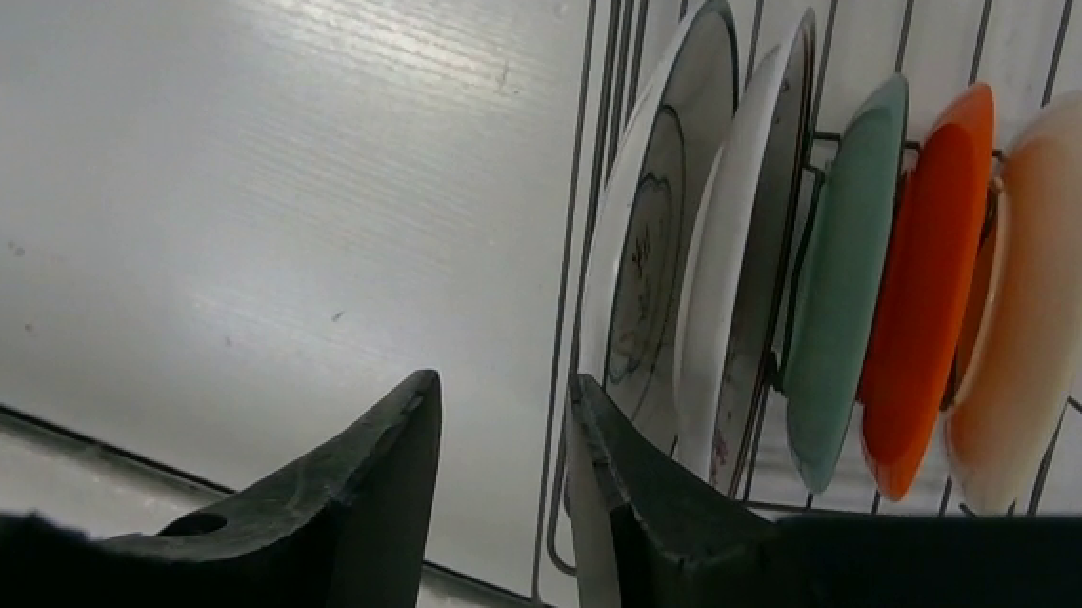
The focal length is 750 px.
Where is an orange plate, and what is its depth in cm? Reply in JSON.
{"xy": [941, 212], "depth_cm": 21.1}
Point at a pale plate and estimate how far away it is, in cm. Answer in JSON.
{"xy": [688, 103], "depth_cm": 21.8}
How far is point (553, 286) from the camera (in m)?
0.350
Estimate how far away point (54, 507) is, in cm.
38.8
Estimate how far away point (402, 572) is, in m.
0.111
